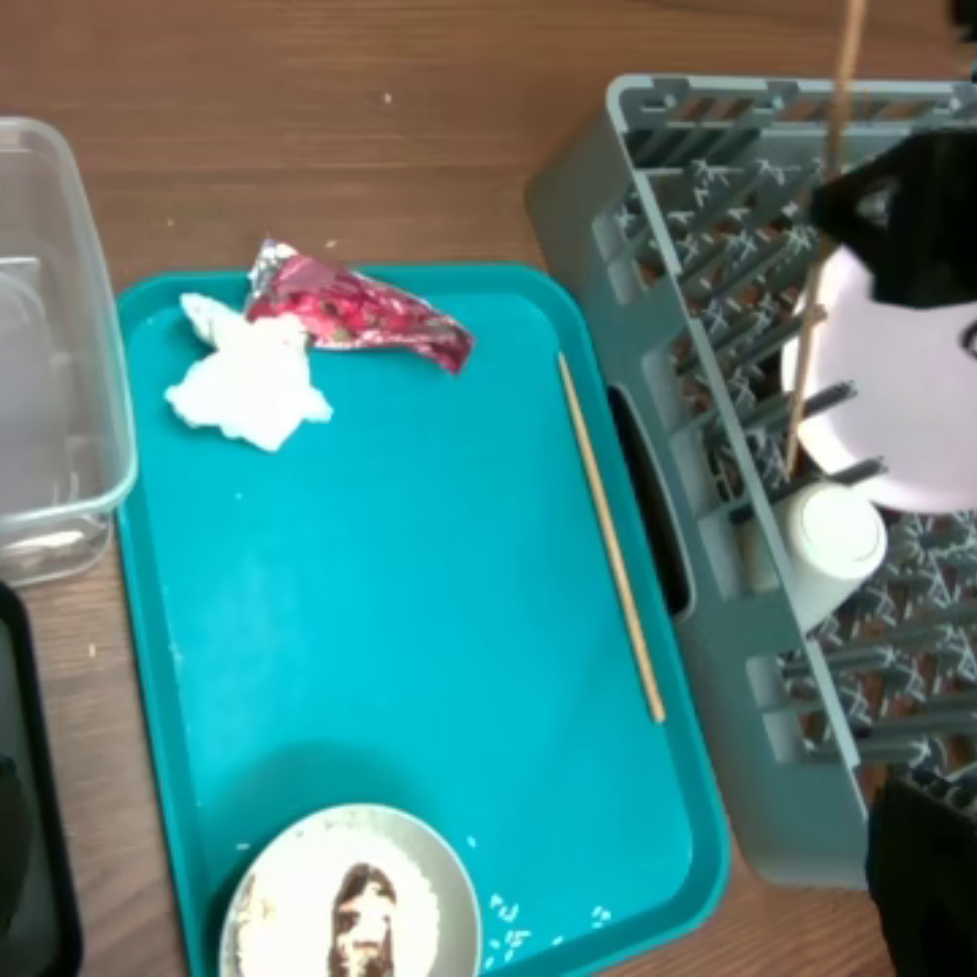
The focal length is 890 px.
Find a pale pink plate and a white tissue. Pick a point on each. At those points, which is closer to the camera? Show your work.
Pale pink plate: pixel (967, 422), depth ≈ 53.5 cm
White tissue: pixel (248, 394), depth ≈ 47.0 cm
Comparison: 47.0 < 53.5
Closer to the camera: white tissue
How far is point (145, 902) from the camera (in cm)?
40.9
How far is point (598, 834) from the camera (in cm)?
49.9
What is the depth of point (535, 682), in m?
0.511
